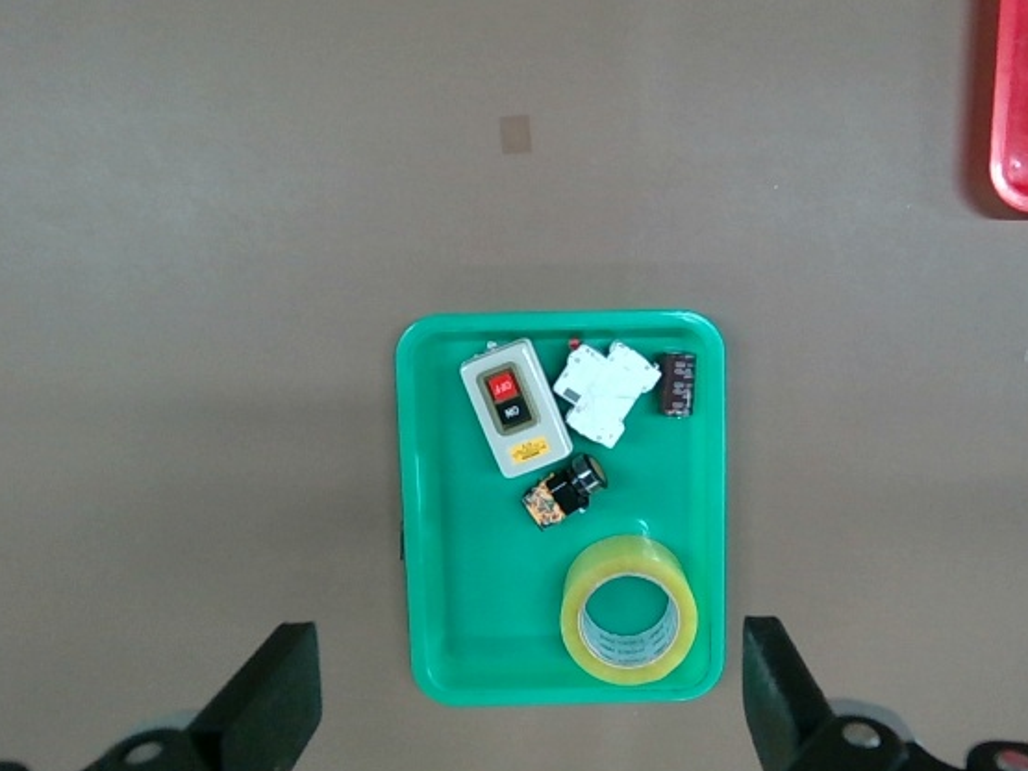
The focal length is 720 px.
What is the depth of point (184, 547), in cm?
62.2
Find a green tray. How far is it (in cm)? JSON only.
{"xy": [486, 575], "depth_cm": 62.3}
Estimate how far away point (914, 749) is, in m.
0.105
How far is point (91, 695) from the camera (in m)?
0.640
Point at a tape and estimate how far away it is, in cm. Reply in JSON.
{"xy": [641, 658], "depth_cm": 59.0}
